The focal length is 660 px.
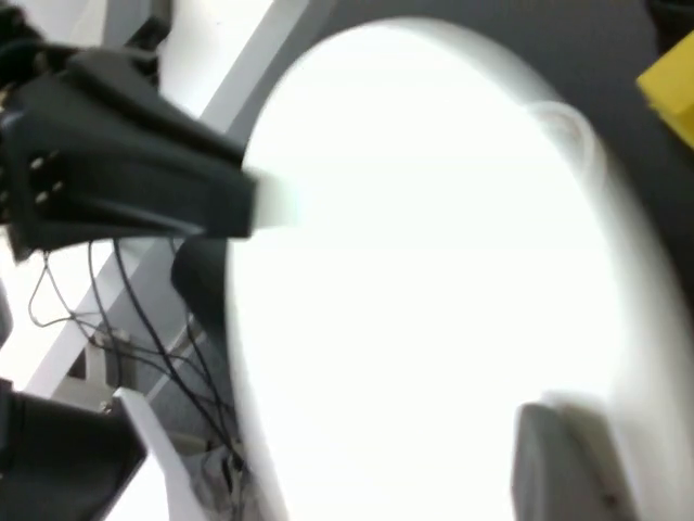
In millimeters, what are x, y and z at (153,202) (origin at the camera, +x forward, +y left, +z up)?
(200, 58, 22)

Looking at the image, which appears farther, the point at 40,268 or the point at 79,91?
the point at 40,268

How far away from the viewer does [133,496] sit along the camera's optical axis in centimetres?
46.1

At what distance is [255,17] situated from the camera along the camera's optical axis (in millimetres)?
629

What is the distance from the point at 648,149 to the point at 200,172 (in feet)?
0.852

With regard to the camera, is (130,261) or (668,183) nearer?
(668,183)

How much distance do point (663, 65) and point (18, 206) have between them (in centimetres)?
30.4

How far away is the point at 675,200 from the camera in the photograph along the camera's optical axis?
1.094 feet

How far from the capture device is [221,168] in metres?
0.197

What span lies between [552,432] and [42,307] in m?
0.769

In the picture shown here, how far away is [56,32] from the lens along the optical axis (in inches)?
37.82

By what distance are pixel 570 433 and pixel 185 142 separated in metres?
0.145

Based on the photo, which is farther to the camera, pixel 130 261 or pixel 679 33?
pixel 130 261

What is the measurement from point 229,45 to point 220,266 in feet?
0.756

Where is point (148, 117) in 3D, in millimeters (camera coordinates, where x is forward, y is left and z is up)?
(200, 60, 47)

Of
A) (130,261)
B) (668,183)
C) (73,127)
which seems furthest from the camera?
(130,261)

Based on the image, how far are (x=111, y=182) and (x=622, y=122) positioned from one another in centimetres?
28.6

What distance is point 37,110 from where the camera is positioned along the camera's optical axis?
0.183 m

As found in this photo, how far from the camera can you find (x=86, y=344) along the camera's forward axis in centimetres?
71.9

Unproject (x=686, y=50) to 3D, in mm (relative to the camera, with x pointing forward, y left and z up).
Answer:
(323, -166, 109)

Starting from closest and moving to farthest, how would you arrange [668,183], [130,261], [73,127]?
1. [73,127]
2. [668,183]
3. [130,261]

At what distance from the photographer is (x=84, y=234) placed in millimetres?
204

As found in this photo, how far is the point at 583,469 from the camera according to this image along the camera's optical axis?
93 mm
